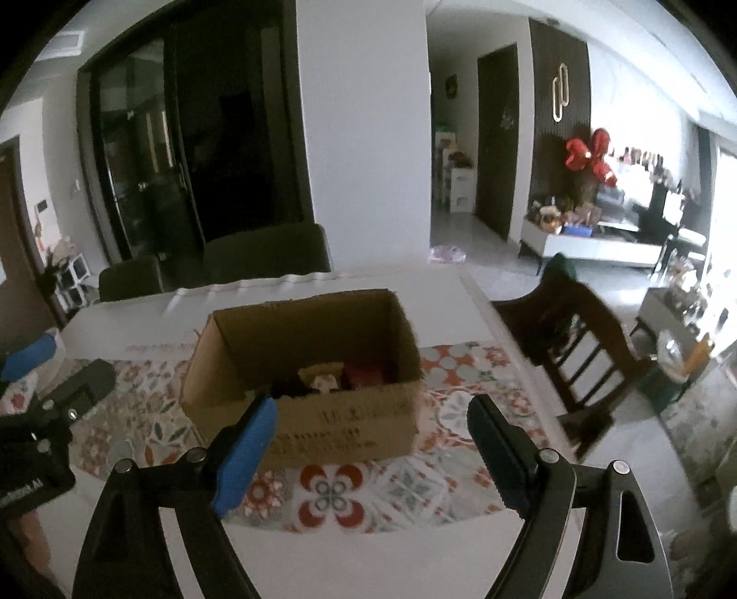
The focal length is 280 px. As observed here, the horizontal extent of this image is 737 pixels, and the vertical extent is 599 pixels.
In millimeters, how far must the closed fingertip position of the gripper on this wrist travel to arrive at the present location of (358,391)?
92

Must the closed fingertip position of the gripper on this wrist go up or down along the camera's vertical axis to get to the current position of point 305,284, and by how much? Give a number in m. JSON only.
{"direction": "up", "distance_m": 0.114}

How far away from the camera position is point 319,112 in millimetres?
1020

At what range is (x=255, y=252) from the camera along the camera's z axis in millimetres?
697

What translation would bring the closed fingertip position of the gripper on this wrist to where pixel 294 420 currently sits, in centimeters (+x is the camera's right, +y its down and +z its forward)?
(-7.0, 5.4, 10.3)

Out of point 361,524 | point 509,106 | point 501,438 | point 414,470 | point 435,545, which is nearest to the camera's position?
point 501,438

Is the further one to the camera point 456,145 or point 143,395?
point 456,145

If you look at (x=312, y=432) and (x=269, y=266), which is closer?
(x=312, y=432)

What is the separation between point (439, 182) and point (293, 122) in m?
2.853

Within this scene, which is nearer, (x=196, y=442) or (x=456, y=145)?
(x=196, y=442)

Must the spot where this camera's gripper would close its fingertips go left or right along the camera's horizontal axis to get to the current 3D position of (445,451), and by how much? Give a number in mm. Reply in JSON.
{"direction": "right", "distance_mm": 88}

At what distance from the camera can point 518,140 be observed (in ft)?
6.305

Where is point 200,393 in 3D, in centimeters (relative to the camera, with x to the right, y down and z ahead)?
(-18.0, 7.9, 25.0)

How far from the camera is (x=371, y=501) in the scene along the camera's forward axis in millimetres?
271

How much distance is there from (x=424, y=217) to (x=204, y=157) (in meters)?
1.277

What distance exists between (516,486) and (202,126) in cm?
178.4

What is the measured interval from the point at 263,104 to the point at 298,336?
142.6 cm

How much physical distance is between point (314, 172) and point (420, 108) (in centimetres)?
58.7

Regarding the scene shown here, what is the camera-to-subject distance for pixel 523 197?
2102 millimetres

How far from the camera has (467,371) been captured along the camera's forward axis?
0.417 m

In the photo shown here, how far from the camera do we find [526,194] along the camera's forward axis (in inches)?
80.64

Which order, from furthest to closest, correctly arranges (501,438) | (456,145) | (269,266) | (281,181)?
(456,145), (281,181), (269,266), (501,438)

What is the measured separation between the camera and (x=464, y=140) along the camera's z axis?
9.982ft

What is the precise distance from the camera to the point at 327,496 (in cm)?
27.8

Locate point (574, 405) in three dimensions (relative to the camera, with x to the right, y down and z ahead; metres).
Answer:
(0.401, 0.174, 0.441)

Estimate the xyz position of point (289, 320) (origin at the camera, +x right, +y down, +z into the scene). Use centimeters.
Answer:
(-10.2, 0.4, 33.8)

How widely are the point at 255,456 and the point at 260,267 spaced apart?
0.693 m
